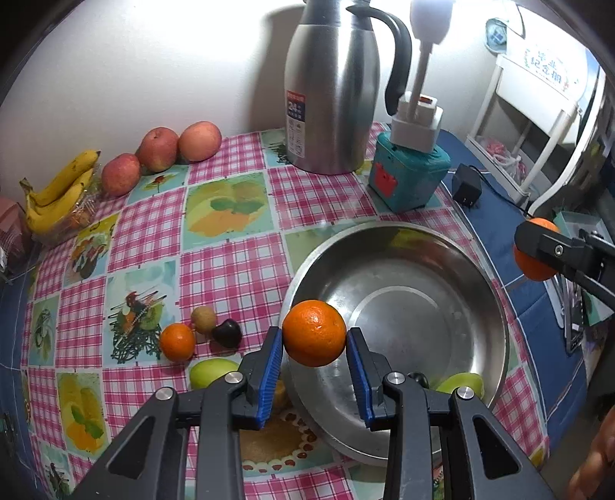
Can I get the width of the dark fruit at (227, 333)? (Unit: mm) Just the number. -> 26
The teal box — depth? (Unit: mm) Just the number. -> 236
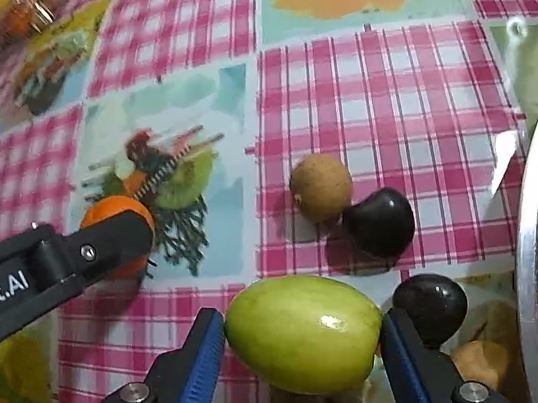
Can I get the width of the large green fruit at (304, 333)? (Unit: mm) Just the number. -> 50
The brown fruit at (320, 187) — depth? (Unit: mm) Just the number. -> 149
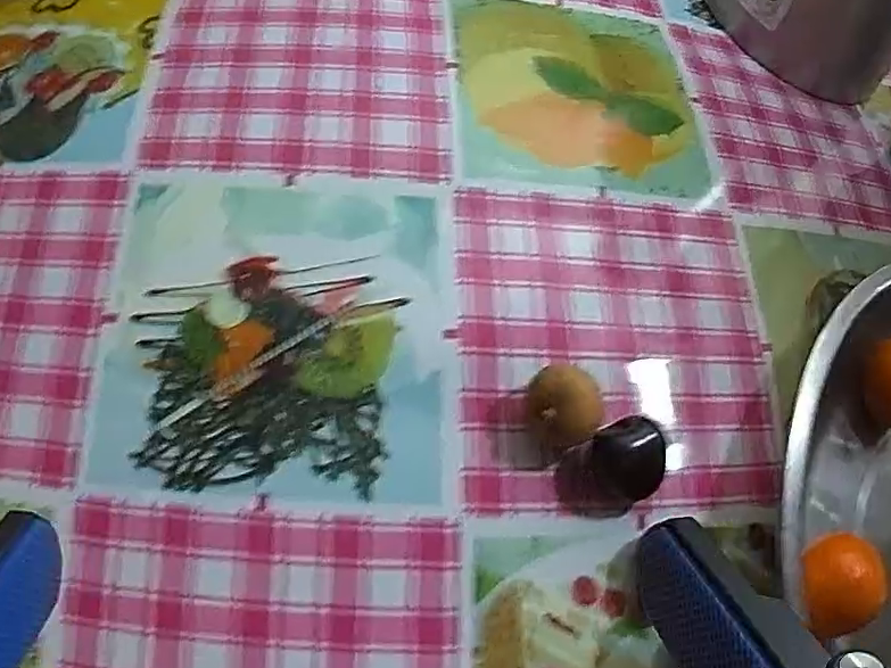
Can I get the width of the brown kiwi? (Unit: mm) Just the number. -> 26
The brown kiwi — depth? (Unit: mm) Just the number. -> 207
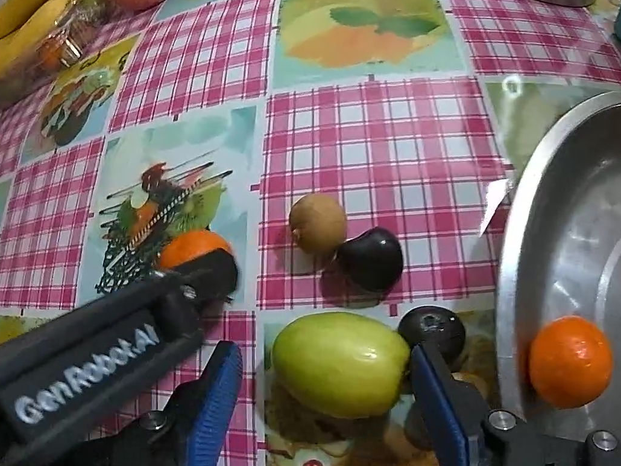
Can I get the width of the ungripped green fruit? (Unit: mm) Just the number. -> 49
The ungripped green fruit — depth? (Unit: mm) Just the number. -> 120
